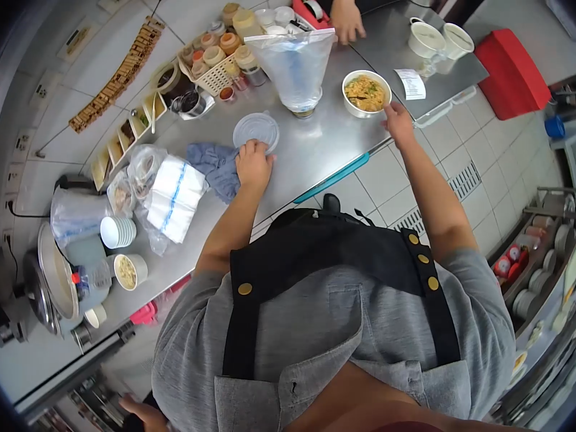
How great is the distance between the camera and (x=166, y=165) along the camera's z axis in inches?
23.79

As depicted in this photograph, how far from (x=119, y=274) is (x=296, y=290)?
79.1 centimetres

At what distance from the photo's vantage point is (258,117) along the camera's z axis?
0.601 metres

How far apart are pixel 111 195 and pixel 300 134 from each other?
739 millimetres

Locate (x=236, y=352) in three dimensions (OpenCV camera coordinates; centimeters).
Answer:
(-4.6, 11.7, 16.1)

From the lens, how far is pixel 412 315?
167 millimetres

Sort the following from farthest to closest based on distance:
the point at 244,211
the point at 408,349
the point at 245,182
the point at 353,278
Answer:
the point at 245,182
the point at 244,211
the point at 353,278
the point at 408,349

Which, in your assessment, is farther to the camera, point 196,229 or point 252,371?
point 196,229

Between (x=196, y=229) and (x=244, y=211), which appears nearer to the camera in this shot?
(x=244, y=211)

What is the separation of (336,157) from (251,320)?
21.36 inches

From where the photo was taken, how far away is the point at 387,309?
0.578 ft

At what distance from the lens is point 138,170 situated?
0.581 meters

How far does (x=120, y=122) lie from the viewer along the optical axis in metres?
0.565

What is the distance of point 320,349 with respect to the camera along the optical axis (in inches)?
6.09

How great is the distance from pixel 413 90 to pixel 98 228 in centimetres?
116.2

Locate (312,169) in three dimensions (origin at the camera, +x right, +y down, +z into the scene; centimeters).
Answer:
(7.1, -13.7, 63.8)

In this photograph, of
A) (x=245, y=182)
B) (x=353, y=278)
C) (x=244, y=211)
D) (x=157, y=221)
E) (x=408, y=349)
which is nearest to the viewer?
(x=408, y=349)

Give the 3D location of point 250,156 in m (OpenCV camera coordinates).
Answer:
(-0.094, -0.150, 0.541)

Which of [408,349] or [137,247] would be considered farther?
[137,247]

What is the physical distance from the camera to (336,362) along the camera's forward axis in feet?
0.443

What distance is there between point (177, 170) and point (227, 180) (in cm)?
17.6

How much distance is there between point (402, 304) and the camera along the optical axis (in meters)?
0.179

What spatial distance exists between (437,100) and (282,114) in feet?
1.783
